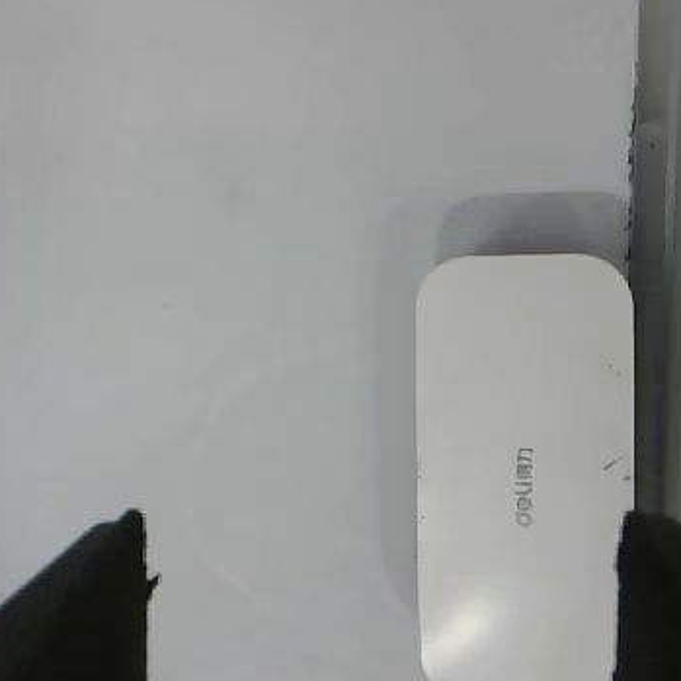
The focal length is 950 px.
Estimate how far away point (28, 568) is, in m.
0.326
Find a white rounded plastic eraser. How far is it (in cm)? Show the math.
Position in the image: (521, 336)
Edges: (418, 480), (631, 480)
Span in the image = 631 - 418 = 213 px
True span ≈ 6.0 cm
Distance = focal length · true span / span in the image = 950 · 6.0 / 213 = 26.8 cm
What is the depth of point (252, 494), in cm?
31.3
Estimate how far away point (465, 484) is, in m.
0.274
